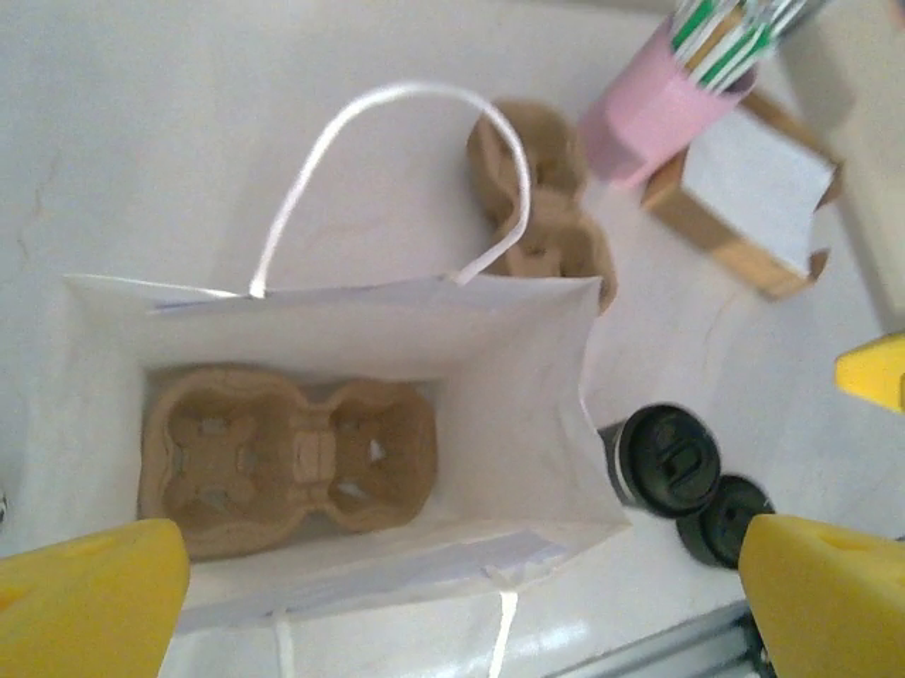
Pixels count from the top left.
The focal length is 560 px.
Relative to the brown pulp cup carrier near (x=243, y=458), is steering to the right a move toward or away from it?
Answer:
away from
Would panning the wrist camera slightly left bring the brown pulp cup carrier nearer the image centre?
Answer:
yes
